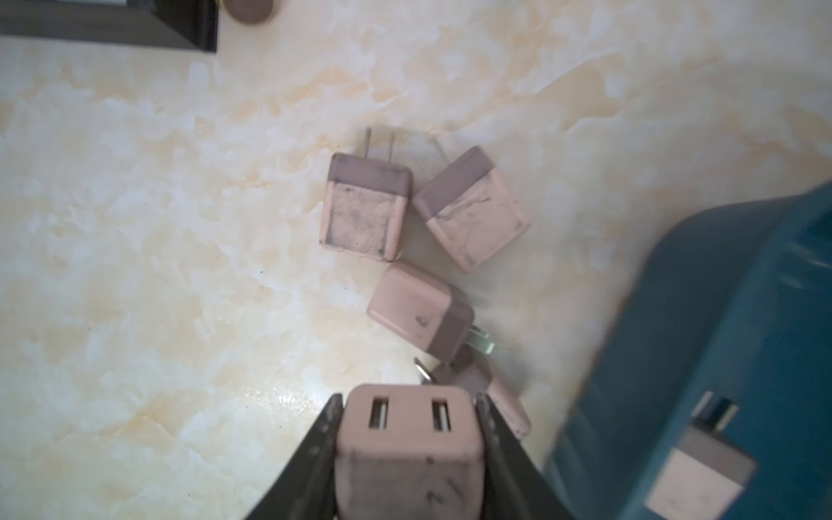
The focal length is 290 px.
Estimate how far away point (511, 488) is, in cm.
6.2
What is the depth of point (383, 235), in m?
0.137
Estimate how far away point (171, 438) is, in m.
0.185
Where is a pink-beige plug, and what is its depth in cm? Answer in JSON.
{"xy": [368, 185], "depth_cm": 13.5}
